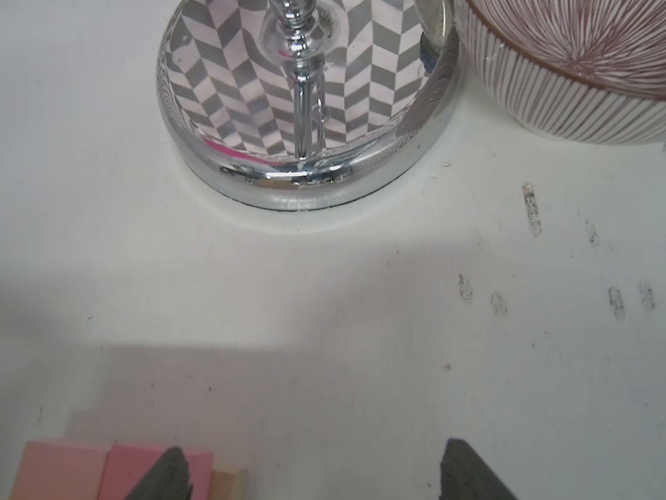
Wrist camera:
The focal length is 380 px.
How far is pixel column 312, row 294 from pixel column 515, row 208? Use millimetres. 88 mm.
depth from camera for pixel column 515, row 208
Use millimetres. 161 mm.
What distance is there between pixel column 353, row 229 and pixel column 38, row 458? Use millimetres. 134 mm.
